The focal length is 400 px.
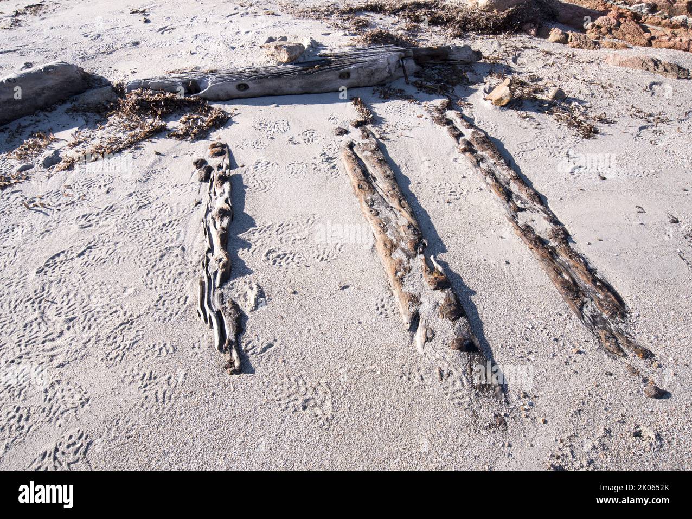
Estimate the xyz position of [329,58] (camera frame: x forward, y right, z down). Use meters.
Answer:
(6.36, -0.27, -3.22)

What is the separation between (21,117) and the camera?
6.20m

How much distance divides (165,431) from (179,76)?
18.4 ft

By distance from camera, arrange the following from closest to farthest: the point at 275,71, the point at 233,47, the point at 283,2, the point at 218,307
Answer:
the point at 218,307 → the point at 275,71 → the point at 233,47 → the point at 283,2

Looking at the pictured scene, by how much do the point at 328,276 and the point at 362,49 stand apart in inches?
178

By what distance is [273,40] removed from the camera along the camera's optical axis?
6.84 m

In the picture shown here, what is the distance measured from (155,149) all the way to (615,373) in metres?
5.95

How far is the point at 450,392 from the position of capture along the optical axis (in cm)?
317

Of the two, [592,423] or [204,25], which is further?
[204,25]

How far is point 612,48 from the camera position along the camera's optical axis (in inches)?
289

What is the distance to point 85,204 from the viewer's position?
15.9 feet

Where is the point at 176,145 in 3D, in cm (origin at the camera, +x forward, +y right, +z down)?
(565, -242, -163)

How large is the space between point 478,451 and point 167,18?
10.3 metres

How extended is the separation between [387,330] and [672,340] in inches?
96.2

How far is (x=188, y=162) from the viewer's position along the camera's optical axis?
5382 millimetres

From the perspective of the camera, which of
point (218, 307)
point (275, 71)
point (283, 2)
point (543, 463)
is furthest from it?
point (283, 2)

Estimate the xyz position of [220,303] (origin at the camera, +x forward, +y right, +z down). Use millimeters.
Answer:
(3780, -1194, 424)

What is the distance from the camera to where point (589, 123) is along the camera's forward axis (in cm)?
572

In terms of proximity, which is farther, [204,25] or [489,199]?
[204,25]

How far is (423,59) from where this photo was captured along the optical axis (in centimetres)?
689

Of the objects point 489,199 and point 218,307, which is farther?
point 489,199

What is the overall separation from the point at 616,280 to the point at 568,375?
1284 millimetres

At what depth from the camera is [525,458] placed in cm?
284
